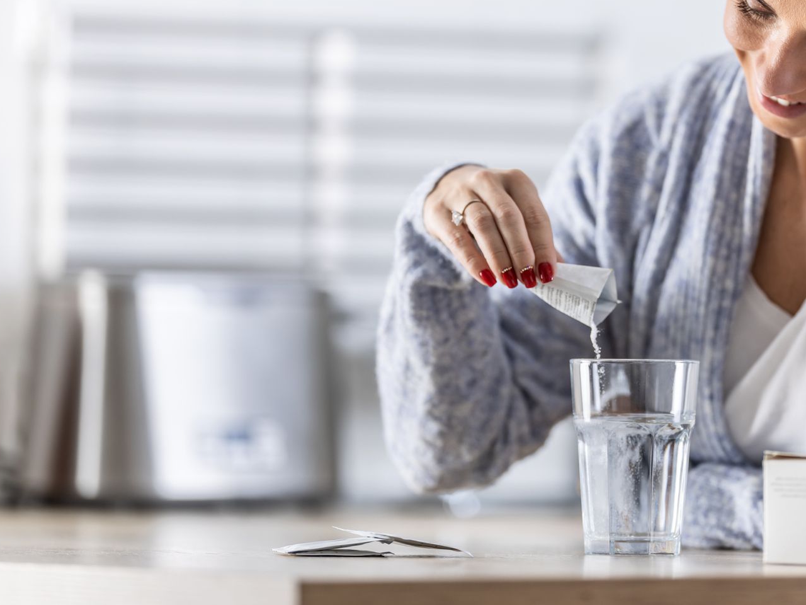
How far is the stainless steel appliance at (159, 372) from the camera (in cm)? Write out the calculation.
Endpoints: (29, 386), (333, 386)
Real size ~ 33.0 cm
Apparent size = 333 - 29 = 304 px
Focal length ~ 3290 px
Distance from the camera = focal length * real size / apparent size = 3290 * 33.0 / 304 = 357.1 cm
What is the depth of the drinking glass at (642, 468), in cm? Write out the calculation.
Endpoints: (633, 358), (633, 554)
Real size ~ 12.7 cm
Apparent size = 554 - 358 = 196 px
Distance from the camera = focal length * real size / apparent size = 3290 * 12.7 / 196 = 213.2 cm
